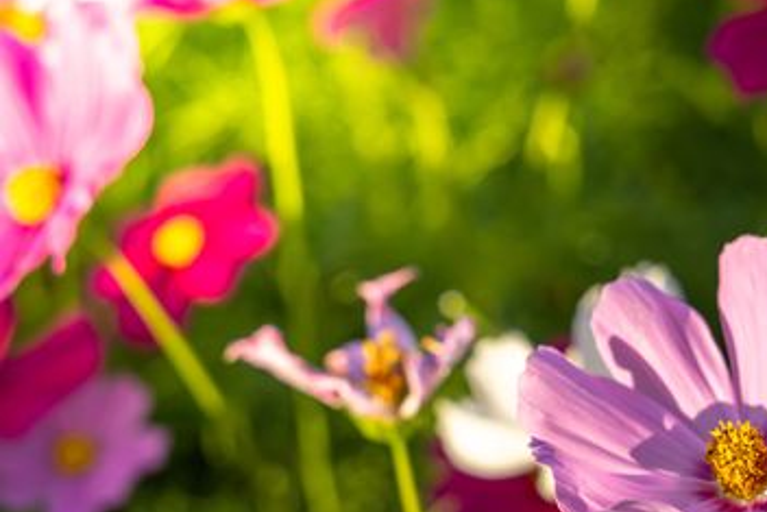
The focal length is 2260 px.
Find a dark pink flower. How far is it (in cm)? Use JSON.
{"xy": [192, 242], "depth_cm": 60.7}
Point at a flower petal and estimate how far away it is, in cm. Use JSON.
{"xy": [763, 314], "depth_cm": 39.9}
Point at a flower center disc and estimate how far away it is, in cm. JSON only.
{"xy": [739, 460], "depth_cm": 39.6}
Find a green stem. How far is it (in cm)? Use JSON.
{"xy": [295, 282], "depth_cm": 63.3}
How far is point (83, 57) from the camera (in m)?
0.488
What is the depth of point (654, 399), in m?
0.413
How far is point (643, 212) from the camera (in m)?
0.756
